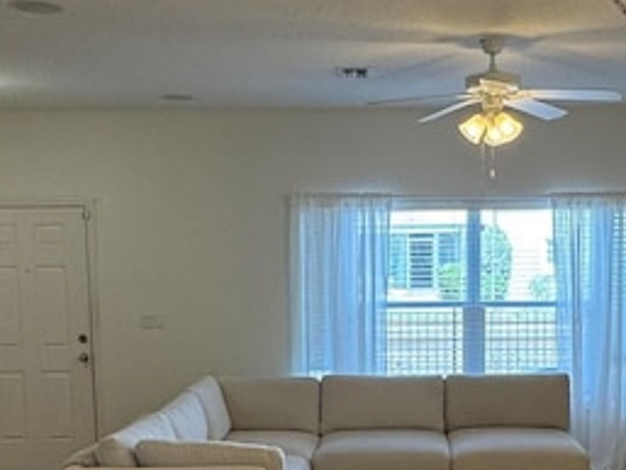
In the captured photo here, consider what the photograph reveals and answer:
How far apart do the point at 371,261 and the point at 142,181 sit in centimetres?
170

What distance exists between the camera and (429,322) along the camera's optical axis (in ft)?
22.8

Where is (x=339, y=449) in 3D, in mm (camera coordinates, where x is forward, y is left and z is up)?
(5758, -158, -1277)

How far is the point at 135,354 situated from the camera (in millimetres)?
7149

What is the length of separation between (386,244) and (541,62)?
6.66 feet

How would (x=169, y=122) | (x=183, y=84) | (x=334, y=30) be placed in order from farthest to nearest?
(x=169, y=122) > (x=183, y=84) > (x=334, y=30)

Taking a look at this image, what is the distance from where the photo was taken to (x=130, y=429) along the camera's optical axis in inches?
185

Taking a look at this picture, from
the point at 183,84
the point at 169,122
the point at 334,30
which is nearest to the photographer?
the point at 334,30

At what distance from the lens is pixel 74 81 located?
5991 mm

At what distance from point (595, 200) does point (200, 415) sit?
308cm

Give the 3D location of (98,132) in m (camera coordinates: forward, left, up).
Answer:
(7.18, 1.47, 0.68)

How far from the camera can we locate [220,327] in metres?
7.11

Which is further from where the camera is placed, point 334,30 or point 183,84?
point 183,84

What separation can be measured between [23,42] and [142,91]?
4.80 ft

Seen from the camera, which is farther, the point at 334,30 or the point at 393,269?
the point at 393,269

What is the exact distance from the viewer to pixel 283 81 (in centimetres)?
594

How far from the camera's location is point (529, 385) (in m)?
6.37

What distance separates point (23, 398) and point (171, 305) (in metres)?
1.27

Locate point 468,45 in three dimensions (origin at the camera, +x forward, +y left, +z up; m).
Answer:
(4.85, -0.76, 0.90)

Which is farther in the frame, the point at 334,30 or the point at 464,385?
the point at 464,385

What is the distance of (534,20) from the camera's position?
436cm

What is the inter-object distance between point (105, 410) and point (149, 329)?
67cm

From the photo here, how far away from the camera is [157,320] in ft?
23.4
